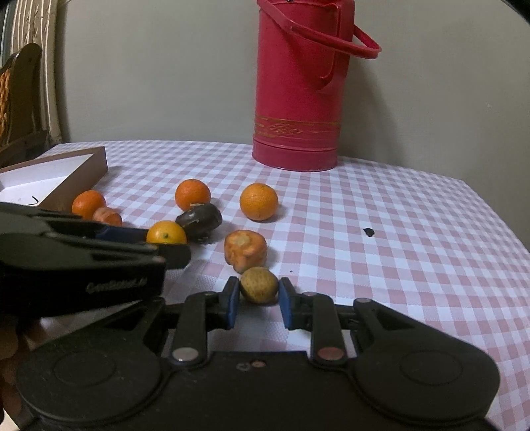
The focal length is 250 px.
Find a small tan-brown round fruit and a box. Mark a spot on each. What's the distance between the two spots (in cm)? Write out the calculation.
Small tan-brown round fruit: at (258, 283), depth ≈ 13.3 cm
Box: at (61, 187), depth ≈ 21.9 cm
Offset across the image ≈ 24.6 cm
Depth offset = 21.9 − 13.3 = 8.6 cm
Distance = √(offset across the image² + depth offset²) = √(24.6² + 8.6²) = 26.1 cm
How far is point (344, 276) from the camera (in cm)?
18.2
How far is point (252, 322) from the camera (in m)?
0.14
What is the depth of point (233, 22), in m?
0.38
